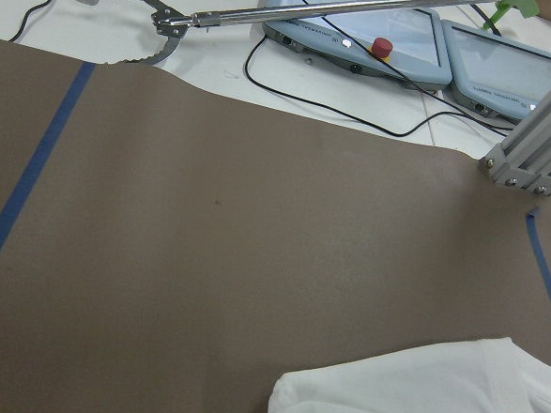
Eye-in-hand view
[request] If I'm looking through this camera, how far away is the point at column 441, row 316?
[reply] approximately 30.3 centimeters
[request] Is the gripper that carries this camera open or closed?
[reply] Can't tell, its fingers aren't clearly visible.
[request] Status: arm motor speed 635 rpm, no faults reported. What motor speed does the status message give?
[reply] 635 rpm
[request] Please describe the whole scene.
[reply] A brown surface with strips of blue tape fills most of the view, and a white piece of fabric lies at the bottom right. Beyond it, on a white surface, are two light blue-grey devices, one with a red button, along with black cables. A shiny metal rod runs across the top, and a grooved metal post stands at the right.
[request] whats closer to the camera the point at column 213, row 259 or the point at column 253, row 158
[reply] the point at column 213, row 259
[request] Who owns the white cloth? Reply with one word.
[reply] Unknown
